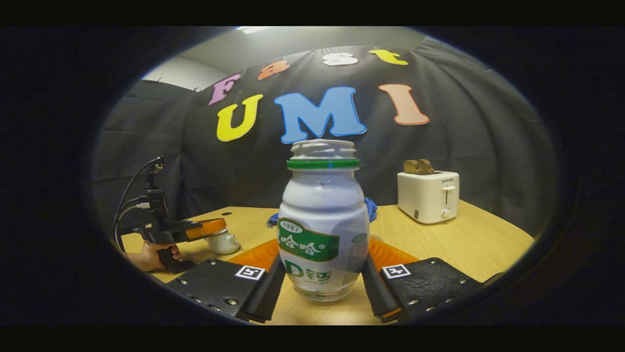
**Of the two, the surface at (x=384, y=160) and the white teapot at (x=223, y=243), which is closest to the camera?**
The nearer one is the white teapot at (x=223, y=243).

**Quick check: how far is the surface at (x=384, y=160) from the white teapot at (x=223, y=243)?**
Close to 61.5 cm.

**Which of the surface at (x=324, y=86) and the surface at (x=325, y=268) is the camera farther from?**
the surface at (x=324, y=86)

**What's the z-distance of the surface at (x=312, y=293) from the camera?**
It's 9.4 cm away.

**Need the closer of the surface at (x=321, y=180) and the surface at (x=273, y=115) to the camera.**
Should be the surface at (x=321, y=180).

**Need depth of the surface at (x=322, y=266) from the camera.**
I'd estimate 8.1 cm.

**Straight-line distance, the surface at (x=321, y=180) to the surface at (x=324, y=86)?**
Straight line: 68.1 cm.

